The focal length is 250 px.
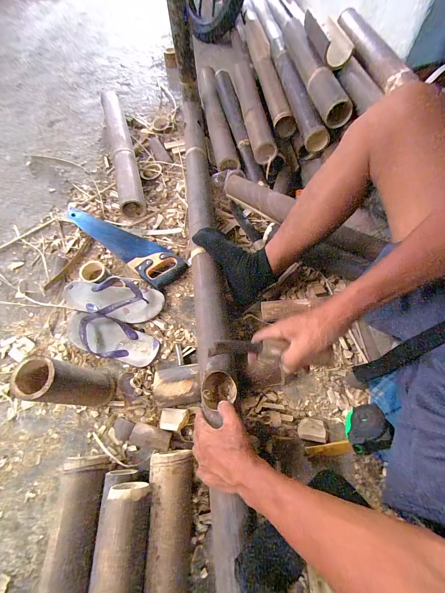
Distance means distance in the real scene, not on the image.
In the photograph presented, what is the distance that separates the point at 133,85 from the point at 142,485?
4.831 feet

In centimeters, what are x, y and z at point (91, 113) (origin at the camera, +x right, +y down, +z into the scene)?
(-53.2, -74.6, 104.8)

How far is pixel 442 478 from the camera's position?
277 mm

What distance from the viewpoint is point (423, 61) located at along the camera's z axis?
2.136 ft

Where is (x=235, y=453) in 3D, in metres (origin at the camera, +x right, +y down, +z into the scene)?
(0.019, 0.230, 0.360)

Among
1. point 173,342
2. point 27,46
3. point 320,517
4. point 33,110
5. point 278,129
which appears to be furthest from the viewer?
point 27,46

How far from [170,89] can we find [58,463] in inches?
54.20

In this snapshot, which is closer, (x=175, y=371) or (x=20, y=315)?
(x=175, y=371)

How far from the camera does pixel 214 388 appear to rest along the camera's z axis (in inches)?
19.35

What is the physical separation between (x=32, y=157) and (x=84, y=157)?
0.18 meters

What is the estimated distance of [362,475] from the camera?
45.9 centimetres

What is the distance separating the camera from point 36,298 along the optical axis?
0.69m

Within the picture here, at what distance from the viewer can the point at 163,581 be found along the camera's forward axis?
385 mm

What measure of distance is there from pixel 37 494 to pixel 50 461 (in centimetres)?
5.6

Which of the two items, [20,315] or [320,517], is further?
[20,315]

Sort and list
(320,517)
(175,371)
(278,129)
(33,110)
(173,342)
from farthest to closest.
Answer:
1. (33,110)
2. (278,129)
3. (173,342)
4. (175,371)
5. (320,517)

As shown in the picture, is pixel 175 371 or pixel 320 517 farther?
pixel 175 371

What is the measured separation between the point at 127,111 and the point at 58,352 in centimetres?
98.1

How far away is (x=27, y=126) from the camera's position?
1.03 m

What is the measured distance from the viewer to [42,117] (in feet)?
3.44

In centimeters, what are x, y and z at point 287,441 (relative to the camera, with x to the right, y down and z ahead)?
(13.1, 29.1, 49.1)

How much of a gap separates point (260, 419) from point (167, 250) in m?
0.51

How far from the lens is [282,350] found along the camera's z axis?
0.37 meters
